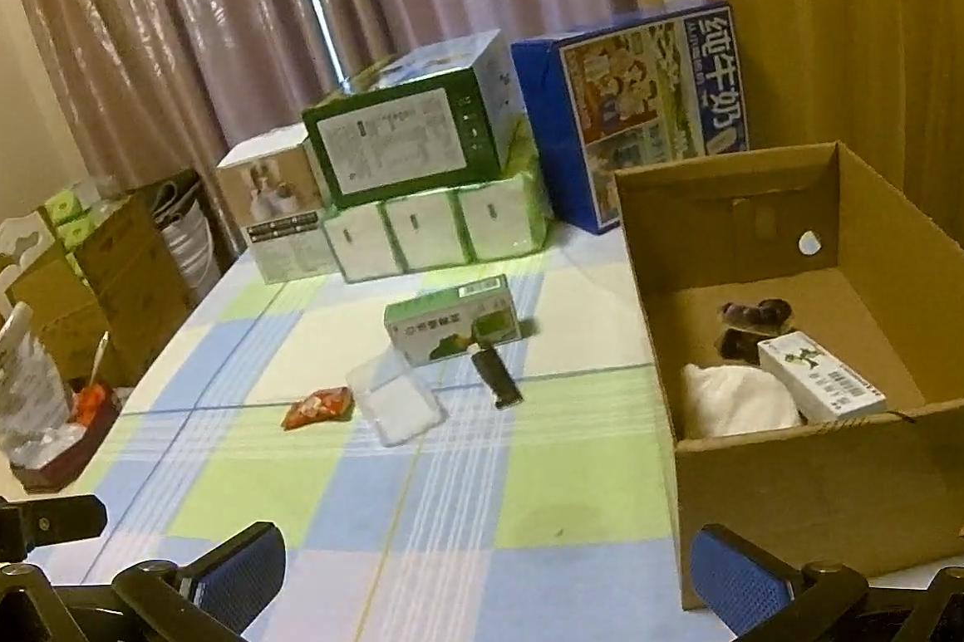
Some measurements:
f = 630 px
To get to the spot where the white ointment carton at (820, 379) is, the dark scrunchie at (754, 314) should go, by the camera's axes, 2 centimetres right, 5 centimetres down and 8 centimetres back.
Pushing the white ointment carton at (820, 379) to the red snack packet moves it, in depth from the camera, farther
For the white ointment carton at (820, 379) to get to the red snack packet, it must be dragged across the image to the left.
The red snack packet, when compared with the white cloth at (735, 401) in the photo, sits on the left.
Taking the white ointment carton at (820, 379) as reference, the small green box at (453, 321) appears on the left side in the photo.
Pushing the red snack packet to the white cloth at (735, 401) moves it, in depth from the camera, closer
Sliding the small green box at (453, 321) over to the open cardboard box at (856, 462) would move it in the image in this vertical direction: down.
